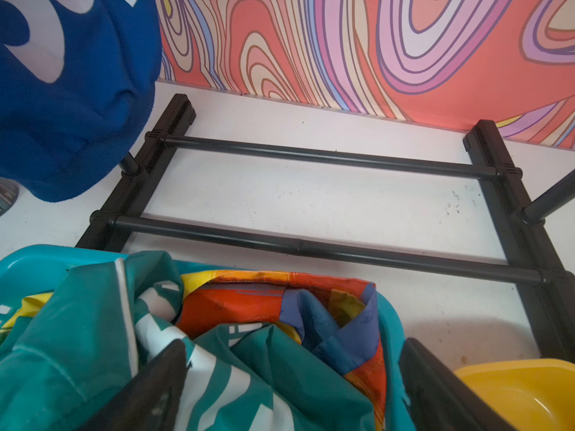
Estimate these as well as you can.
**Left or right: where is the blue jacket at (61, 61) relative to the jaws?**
left

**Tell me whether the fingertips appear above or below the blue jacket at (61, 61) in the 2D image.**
below

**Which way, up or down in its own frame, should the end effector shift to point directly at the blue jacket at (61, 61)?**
up

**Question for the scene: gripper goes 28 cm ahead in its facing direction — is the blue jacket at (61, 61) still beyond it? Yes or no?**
no

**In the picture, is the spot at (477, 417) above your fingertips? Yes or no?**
no

